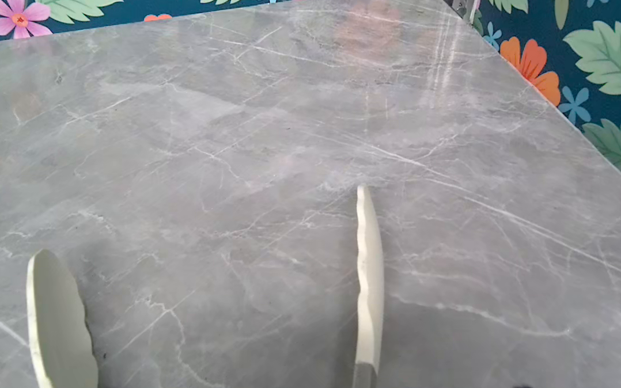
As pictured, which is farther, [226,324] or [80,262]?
[80,262]

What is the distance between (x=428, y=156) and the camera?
261 millimetres

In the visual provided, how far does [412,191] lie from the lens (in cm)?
24.0

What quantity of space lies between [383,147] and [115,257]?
6.99 inches

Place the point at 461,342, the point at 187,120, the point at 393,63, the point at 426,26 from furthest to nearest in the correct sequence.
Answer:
1. the point at 426,26
2. the point at 393,63
3. the point at 187,120
4. the point at 461,342

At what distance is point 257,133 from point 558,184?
7.84 inches

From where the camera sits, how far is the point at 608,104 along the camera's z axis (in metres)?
0.317

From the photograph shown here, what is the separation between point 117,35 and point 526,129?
0.370 m

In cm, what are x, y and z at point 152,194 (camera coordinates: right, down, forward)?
(-9.9, 0.0, 24.6)

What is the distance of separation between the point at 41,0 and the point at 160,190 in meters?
0.285

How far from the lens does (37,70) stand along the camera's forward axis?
343 millimetres

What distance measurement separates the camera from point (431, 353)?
17.9cm

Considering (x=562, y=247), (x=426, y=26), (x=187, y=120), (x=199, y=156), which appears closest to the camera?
(x=562, y=247)

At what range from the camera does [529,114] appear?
0.282 meters

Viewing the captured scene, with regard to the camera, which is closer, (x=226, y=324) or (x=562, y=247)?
(x=226, y=324)

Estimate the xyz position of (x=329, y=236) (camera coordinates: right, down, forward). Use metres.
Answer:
(0.011, 0.022, 0.222)

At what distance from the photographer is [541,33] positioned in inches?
14.60

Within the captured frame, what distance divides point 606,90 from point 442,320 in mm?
259

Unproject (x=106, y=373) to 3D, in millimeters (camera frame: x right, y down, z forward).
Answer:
(-92, 76, 178)

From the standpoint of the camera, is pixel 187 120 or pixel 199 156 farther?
pixel 187 120

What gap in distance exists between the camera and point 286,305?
196 mm

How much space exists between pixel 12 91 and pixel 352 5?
1.047 feet

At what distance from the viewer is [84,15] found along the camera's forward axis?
1.322 feet
